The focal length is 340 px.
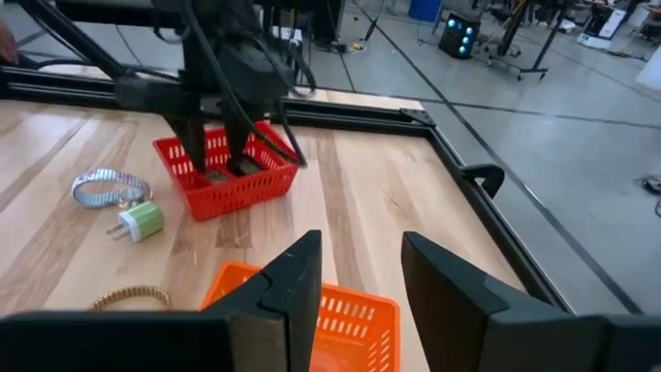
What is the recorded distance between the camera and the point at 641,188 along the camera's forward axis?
262.1 cm

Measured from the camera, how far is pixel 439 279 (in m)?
0.075

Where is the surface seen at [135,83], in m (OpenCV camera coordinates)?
(-0.165, -0.089, 0.281)

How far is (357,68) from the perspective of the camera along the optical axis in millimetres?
3670

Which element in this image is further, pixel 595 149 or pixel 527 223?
pixel 595 149

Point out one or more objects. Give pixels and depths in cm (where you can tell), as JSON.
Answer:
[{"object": "silvery band", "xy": [108, 186]}, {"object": "green plug", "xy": [142, 219], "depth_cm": 34.8}]

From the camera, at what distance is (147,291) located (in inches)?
12.19

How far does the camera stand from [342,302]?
11.28 inches

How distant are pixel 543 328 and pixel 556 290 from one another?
1.374 ft

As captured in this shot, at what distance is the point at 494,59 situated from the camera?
4.804 m

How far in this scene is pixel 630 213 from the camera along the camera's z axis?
91.03 inches

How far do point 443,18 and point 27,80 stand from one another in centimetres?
590.7

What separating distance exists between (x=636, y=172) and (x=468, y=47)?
8.343 ft

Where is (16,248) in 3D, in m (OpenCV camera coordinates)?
(-0.307, 0.059, 0.323)

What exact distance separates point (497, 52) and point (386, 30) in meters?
1.635

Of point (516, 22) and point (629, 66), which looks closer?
point (516, 22)

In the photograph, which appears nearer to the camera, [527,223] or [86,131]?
[86,131]

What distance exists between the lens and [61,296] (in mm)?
295
